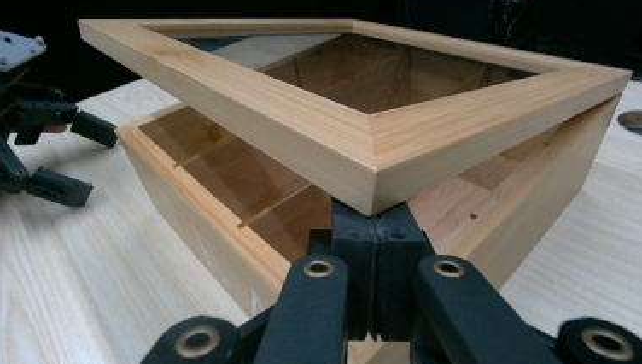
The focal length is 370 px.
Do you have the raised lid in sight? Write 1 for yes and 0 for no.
1

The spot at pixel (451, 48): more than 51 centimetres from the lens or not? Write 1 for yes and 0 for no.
0

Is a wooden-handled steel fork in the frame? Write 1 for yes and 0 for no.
0

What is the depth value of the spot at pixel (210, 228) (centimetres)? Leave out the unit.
16.8

